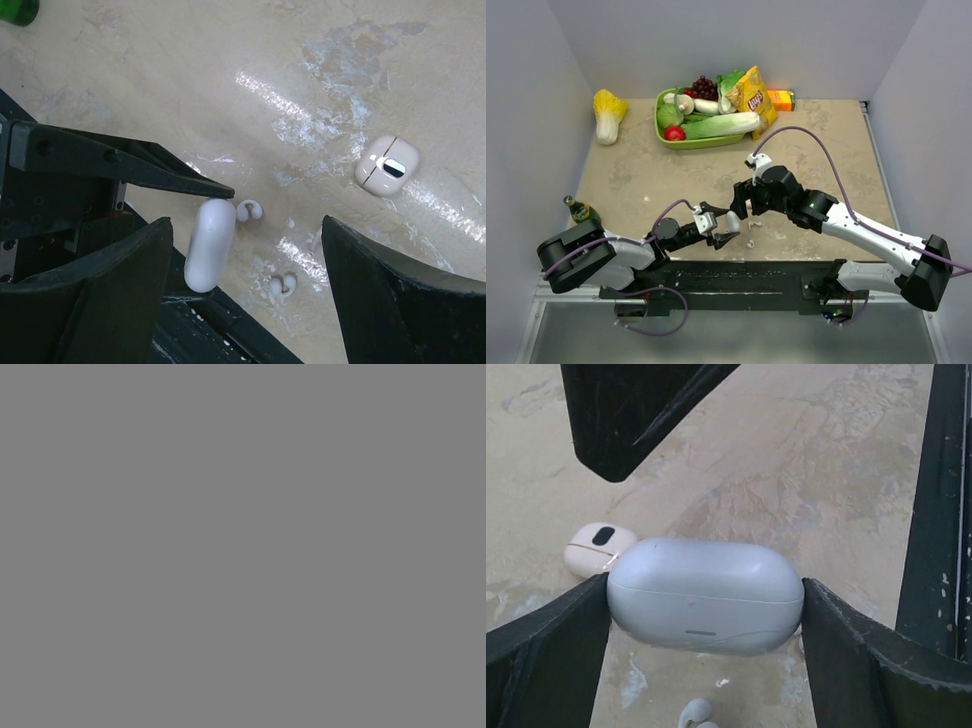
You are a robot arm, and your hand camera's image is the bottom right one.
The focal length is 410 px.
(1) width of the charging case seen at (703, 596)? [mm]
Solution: I'd estimate 36 mm.
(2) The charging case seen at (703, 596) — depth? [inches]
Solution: The charging case seen at (703, 596) sits about 5.0 in away.
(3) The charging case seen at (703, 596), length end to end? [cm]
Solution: 6.4 cm or so.
